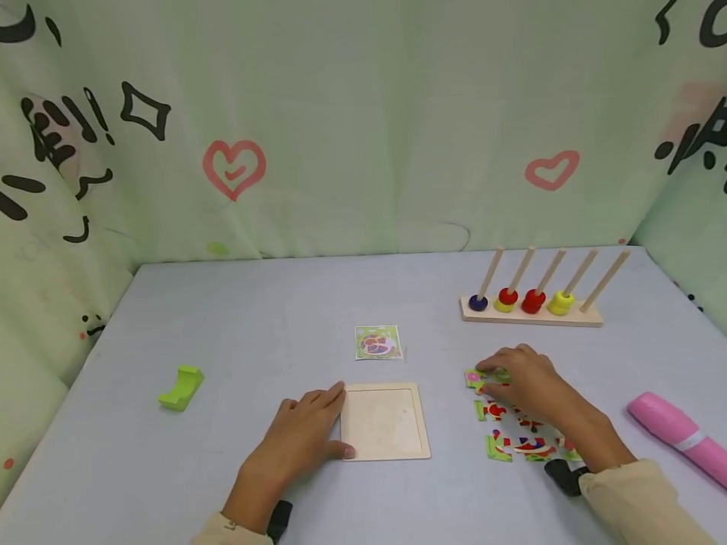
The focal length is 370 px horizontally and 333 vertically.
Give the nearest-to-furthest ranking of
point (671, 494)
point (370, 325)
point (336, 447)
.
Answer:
point (671, 494) → point (336, 447) → point (370, 325)

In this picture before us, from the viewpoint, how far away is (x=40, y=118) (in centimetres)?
49.2

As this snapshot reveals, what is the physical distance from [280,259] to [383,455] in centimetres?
44.2

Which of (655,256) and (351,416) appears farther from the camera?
(655,256)

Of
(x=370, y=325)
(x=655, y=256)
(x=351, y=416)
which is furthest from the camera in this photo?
(x=655, y=256)

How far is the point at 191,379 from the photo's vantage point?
0.52 meters

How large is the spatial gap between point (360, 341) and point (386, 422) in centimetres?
14.3

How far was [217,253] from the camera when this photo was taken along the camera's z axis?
2.345 feet

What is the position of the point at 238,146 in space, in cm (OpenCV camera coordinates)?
(-20.0, -22.3, 57.5)

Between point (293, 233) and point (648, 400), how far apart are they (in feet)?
1.94

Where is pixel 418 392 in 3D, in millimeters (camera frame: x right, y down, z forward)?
(77, 187, 527)

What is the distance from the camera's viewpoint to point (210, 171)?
56.8 centimetres

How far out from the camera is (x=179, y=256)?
2.357 feet

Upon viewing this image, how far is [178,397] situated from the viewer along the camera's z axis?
49.3 cm

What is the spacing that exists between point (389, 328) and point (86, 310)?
0.51 meters

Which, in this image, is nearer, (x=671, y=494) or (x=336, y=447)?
(x=671, y=494)

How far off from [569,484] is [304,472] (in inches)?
11.36

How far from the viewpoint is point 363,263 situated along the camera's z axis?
73.0cm

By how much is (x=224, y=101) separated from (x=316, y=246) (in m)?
0.32

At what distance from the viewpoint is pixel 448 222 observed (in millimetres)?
697

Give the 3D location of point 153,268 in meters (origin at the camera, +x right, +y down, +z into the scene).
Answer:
(-0.417, -0.010, 0.707)

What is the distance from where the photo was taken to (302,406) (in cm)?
45.4

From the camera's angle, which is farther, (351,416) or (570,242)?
(570,242)
